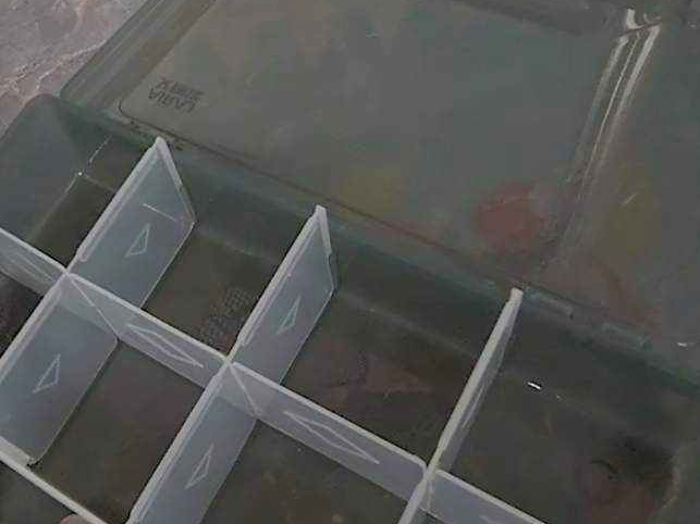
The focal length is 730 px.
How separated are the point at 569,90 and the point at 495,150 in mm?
45

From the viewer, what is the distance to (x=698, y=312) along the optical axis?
0.297 meters

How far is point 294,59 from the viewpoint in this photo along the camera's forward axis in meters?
0.375

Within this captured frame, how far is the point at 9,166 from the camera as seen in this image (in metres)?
0.310

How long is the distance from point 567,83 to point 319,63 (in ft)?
0.379

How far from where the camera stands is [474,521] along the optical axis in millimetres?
238

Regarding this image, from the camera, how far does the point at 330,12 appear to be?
390 mm

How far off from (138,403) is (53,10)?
9.54 inches

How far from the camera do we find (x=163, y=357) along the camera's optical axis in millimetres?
285

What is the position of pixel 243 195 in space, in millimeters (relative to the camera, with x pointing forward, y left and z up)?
(290, 44, 24)

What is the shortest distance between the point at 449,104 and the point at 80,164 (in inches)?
6.89

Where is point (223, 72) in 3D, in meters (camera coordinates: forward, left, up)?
(0.366, 0.065, 0.085)

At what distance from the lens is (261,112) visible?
35.7cm

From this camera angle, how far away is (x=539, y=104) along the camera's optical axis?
0.354 metres

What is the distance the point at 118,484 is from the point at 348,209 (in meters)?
0.149

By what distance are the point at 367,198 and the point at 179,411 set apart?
0.122m

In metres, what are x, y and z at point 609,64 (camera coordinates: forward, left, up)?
(0.362, -0.114, 0.081)

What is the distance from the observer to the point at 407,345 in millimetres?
296
